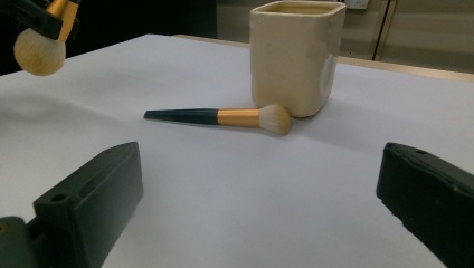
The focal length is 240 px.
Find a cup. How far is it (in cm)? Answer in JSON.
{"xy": [295, 26], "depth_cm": 21.7}
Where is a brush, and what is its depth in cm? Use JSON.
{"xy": [268, 118], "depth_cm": 24.7}
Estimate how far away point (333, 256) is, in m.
0.15
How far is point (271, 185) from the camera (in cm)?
19.7
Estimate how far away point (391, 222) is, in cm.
16.3
